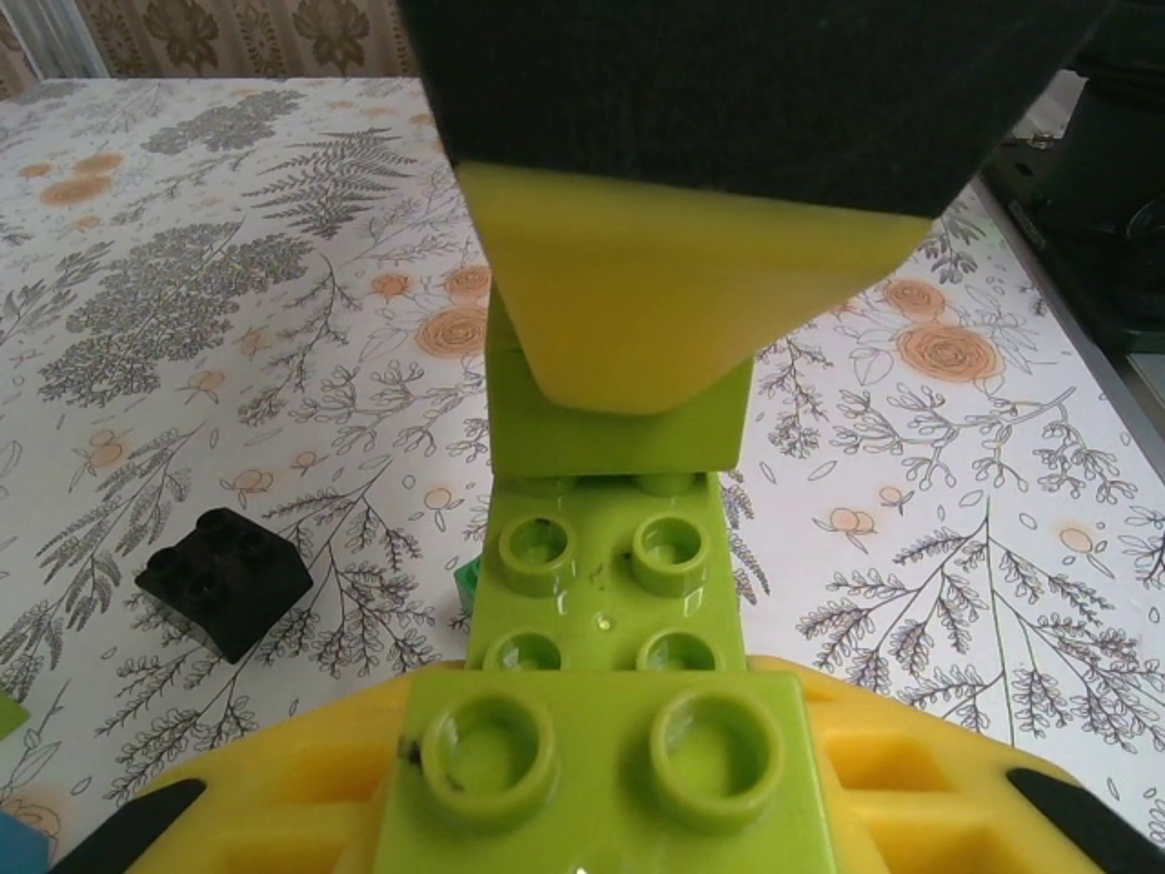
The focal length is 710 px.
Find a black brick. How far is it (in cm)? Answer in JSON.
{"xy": [224, 578], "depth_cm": 19.3}
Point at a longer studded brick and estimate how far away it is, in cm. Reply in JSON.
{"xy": [599, 603], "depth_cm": 8.2}
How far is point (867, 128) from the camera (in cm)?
4.6
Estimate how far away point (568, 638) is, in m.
0.079
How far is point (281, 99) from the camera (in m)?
0.544
